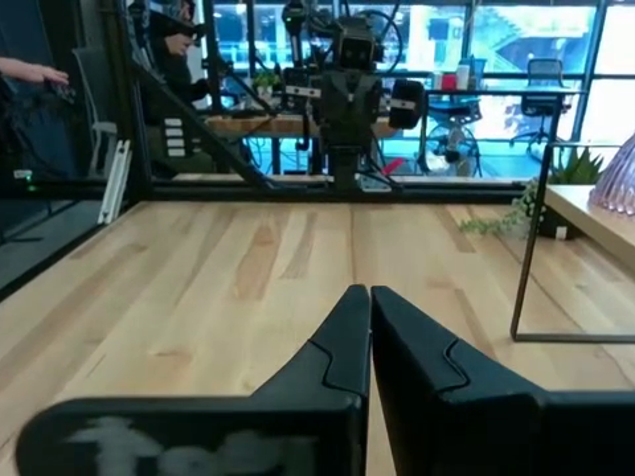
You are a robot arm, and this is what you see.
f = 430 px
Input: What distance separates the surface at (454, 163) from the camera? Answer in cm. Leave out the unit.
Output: 360.8
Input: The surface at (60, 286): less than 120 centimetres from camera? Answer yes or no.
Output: yes
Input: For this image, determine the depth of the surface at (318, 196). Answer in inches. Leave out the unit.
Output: 30.0
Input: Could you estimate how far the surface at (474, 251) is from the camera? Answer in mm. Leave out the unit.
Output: 565
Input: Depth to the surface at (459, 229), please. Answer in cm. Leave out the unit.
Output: 64.0
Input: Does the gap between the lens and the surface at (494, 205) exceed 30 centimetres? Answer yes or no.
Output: yes
